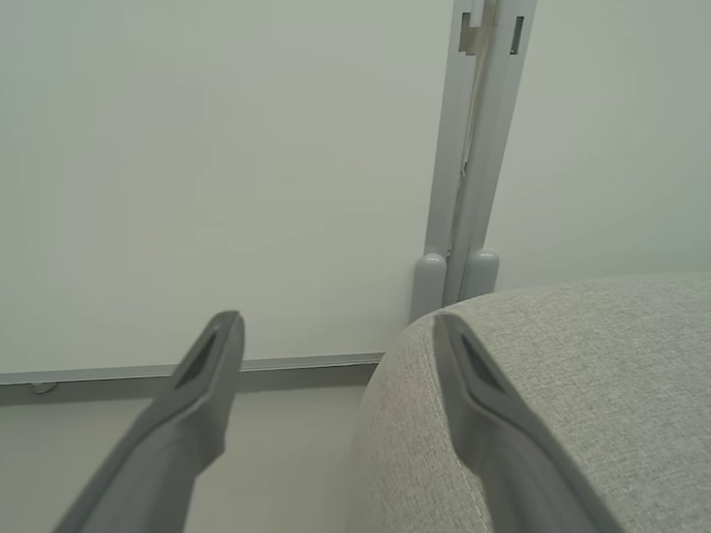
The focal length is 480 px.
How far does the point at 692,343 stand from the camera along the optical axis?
0.854 ft

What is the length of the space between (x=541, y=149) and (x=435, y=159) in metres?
0.117

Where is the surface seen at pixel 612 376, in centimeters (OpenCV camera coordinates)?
(12.7, 5.5, 24.1)

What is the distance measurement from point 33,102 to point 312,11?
0.279 meters

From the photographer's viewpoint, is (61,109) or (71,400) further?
(71,400)

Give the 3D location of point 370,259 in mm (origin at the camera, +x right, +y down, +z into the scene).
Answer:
(18, -8, 577)

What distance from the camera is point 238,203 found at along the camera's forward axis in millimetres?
518

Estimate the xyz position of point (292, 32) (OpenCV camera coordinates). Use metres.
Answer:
(-0.058, -0.218, 0.446)

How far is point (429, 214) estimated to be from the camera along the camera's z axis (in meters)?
0.559

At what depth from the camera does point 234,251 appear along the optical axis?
0.546 metres

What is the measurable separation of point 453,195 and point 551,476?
0.503m

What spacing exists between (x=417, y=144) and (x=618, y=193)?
0.823 ft

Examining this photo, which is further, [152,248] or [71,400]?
[71,400]

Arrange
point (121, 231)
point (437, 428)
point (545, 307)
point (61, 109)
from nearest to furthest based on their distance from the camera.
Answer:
point (437, 428)
point (545, 307)
point (61, 109)
point (121, 231)

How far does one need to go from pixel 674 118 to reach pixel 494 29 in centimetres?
23.0

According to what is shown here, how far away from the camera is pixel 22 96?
43.0 cm

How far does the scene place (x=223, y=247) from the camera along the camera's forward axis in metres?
0.540

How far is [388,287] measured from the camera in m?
0.598

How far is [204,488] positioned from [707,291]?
51.6cm

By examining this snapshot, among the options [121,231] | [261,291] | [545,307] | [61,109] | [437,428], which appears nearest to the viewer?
[437,428]

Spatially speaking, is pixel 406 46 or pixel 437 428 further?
pixel 406 46

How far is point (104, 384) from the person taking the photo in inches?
26.26

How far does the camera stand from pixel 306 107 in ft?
1.577
